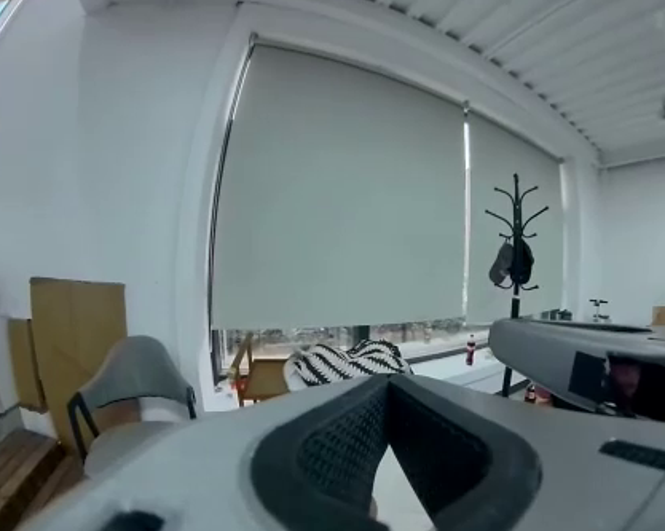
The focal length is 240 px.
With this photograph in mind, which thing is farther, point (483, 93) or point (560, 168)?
point (560, 168)

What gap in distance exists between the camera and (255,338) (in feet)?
4.91

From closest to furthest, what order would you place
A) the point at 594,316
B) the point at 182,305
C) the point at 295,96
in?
1. the point at 182,305
2. the point at 295,96
3. the point at 594,316

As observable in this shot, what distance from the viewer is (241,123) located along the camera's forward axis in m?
1.30

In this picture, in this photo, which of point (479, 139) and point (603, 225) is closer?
point (479, 139)

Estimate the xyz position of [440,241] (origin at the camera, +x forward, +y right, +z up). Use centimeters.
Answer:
(159.1, 76.9, 17.3)

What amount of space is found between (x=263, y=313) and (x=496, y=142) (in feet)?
7.68

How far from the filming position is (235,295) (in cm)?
132.2

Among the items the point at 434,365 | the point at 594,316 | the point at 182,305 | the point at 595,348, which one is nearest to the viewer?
the point at 595,348

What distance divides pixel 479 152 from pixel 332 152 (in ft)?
4.18

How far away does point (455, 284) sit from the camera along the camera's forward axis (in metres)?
1.63

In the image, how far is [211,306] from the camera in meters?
1.30

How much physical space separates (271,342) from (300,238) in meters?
0.69

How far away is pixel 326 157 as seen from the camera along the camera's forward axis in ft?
4.59

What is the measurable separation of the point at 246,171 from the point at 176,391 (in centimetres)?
114.9

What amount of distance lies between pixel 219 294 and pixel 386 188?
1181mm

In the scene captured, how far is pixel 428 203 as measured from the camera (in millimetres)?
1561

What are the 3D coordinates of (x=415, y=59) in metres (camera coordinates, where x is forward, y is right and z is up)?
(1.353, 0.532, 1.516)

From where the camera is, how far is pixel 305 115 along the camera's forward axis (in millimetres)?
1365

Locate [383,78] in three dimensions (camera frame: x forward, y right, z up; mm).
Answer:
(1457, 313, 1366)

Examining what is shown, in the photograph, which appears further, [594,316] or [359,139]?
[594,316]

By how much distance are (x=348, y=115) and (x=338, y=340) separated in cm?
150.3

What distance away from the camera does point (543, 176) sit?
74.19 inches
